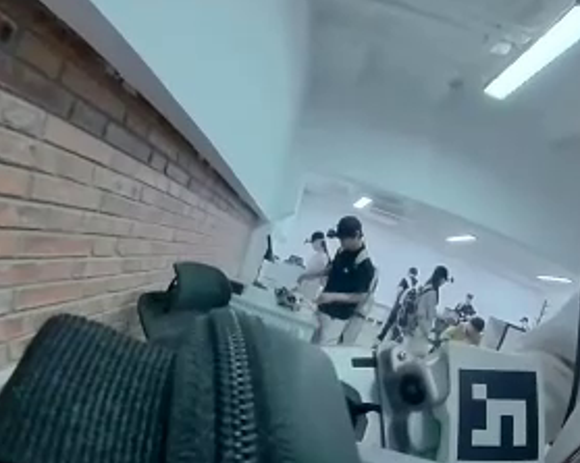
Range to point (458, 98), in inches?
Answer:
107.9 inches.
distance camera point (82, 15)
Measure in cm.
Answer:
39.6 centimeters.
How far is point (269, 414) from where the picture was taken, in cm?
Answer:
6.3 centimeters.
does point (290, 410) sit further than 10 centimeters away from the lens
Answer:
No.
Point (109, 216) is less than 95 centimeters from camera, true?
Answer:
Yes.
